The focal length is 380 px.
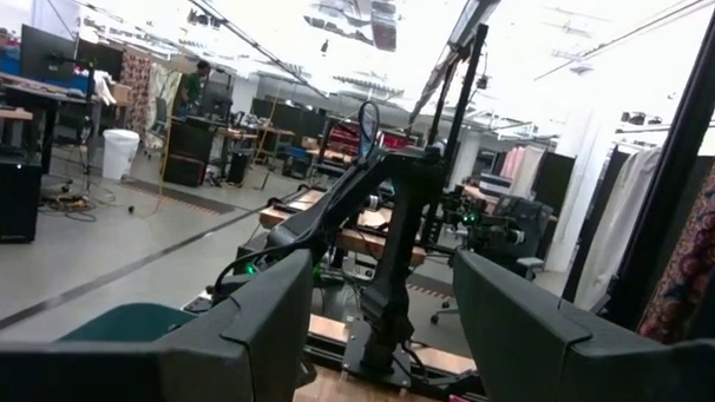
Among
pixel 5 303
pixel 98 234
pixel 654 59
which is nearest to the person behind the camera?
pixel 5 303

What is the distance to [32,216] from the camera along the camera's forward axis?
2.680 metres

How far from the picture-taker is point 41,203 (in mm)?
3413

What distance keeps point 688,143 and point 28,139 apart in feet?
14.206

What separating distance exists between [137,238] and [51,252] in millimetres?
660

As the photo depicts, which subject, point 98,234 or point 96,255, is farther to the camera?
point 98,234

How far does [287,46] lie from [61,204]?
3446mm

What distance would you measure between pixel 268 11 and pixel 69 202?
11.426ft

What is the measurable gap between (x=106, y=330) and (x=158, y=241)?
315.9 centimetres

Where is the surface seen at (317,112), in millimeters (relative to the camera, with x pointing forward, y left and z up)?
(5554, 576, 1283)

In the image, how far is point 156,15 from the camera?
509.7 centimetres

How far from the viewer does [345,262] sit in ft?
10.224

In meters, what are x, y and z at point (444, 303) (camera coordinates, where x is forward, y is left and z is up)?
(3.427, -0.777, -0.922)

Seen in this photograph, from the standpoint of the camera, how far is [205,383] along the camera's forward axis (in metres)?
0.042

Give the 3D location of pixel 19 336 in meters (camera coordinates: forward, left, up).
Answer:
(1.783, 1.618, -0.650)

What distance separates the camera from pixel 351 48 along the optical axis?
212.94 inches

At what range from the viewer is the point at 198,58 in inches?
208.48

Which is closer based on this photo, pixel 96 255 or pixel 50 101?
pixel 96 255

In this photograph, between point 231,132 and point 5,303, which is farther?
point 231,132

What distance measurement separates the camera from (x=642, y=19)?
11.963 feet

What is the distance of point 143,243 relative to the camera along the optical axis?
3.166 meters

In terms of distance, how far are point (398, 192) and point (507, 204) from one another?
2.754 meters

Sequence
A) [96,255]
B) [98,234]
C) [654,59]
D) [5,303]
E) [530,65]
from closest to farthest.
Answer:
[5,303]
[96,255]
[98,234]
[654,59]
[530,65]
